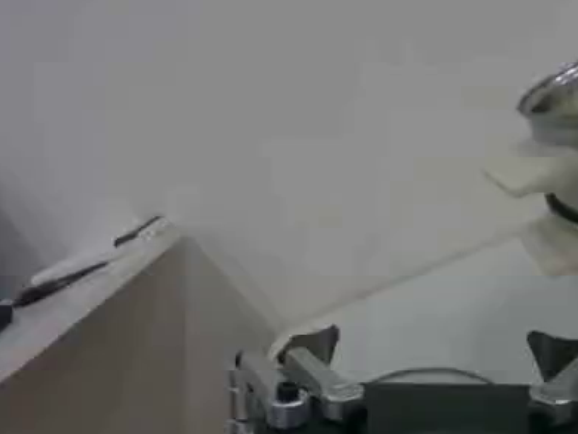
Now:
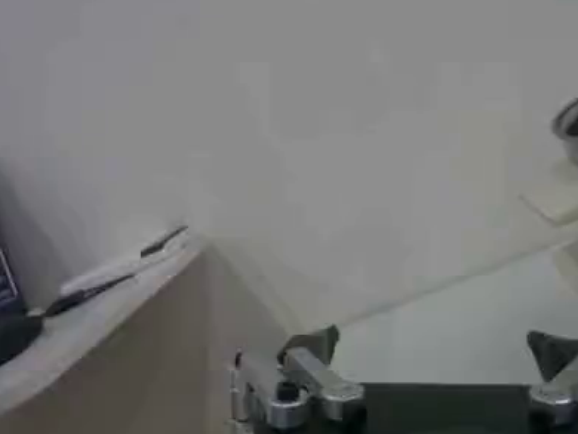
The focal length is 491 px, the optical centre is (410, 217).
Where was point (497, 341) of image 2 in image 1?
[471, 322]
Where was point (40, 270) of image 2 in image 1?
[9, 261]
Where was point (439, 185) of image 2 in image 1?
[414, 171]
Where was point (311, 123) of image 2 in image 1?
[286, 110]
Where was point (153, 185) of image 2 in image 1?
[125, 174]
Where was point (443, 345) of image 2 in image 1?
[419, 328]
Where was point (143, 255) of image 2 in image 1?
[116, 244]
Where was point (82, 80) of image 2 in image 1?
[49, 66]
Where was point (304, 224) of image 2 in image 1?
[280, 211]
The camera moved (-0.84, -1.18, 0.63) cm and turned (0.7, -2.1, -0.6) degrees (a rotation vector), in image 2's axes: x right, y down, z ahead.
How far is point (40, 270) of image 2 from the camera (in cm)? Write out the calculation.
In image 1: (9, 261)
Lens distortion: small
Corrected for the turn = (9, 261) rotated by (-0.7, 2.1, 0.6) degrees = (37, 262)
Shift in y = 262 - 270 = -8 px, too small to triangulate
Depth: about 75.6 cm
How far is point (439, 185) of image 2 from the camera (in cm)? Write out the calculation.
In image 1: (414, 171)
Lens distortion: small
Corrected for the turn = (414, 171) rotated by (-0.7, 2.1, 0.6) degrees = (432, 177)
Shift in y = 177 - 185 = -8 px, too small to triangulate
Depth: about 68.1 cm
